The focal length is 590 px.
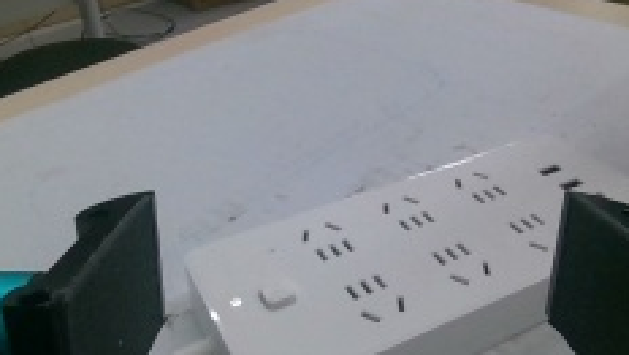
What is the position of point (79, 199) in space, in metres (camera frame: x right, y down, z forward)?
(-0.135, 0.013, 0.336)

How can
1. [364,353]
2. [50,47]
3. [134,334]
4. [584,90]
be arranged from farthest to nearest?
[50,47]
[584,90]
[364,353]
[134,334]

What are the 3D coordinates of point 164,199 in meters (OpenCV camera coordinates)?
(-0.086, 0.013, 0.334)

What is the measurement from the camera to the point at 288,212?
0.321 metres

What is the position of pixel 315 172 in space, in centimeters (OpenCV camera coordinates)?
(0.1, -0.3, 35.4)

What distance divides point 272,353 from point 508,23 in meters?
0.450

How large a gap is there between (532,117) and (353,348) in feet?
0.857

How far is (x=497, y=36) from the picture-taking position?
1.731ft

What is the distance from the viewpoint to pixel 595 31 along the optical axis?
0.536m

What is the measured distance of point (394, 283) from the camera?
234mm

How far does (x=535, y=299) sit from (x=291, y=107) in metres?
0.237

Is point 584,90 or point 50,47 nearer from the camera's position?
point 584,90

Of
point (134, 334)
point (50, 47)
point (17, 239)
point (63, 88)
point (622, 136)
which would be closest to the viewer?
point (134, 334)

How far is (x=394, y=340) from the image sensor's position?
8.26 inches

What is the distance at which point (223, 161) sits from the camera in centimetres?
36.6

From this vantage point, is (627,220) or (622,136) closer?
(627,220)

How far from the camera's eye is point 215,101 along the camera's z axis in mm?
433

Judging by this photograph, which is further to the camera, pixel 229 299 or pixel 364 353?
pixel 229 299

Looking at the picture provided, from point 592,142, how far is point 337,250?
217mm

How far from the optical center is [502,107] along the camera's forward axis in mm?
420

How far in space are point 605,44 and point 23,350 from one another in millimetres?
541

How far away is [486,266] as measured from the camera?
0.241 meters

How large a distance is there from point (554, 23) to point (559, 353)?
0.398 meters
